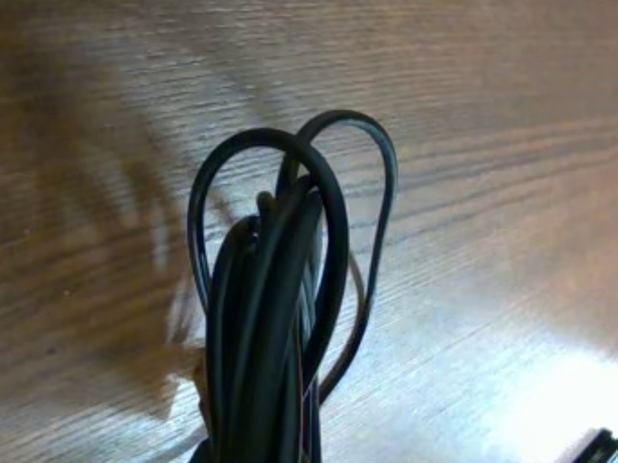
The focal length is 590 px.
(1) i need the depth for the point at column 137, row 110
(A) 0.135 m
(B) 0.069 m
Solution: (A) 0.135 m
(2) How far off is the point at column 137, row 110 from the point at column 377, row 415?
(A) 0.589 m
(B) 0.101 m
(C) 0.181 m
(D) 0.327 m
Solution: (C) 0.181 m
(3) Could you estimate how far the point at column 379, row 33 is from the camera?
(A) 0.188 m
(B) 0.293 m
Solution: (A) 0.188 m
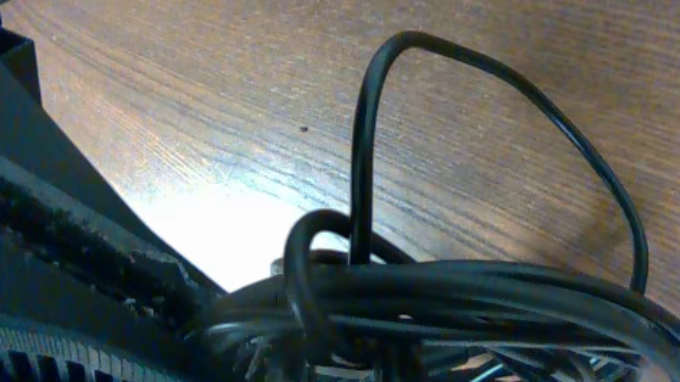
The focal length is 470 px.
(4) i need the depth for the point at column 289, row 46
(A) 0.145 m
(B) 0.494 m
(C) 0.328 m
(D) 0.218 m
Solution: (D) 0.218 m
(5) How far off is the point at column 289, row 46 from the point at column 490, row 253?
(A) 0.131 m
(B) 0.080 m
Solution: (A) 0.131 m
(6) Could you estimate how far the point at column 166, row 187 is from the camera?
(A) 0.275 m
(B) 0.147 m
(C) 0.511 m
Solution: (A) 0.275 m
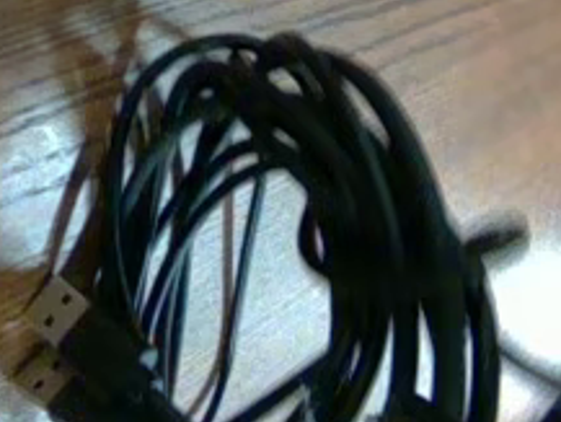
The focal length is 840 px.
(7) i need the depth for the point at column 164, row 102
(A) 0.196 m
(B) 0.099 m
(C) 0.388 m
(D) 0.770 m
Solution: (A) 0.196 m
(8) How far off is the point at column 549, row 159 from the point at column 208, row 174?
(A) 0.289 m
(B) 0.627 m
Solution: (A) 0.289 m
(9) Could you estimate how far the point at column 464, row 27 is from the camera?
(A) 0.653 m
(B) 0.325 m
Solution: (B) 0.325 m
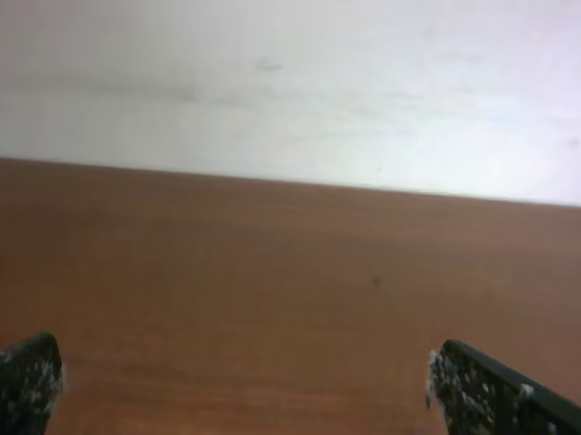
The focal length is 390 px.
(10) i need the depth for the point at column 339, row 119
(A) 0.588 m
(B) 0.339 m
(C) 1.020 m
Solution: (A) 0.588 m
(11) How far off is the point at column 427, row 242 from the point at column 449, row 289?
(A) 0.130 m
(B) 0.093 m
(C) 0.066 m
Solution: (B) 0.093 m
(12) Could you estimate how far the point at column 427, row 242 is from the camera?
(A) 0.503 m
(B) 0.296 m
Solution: (A) 0.503 m
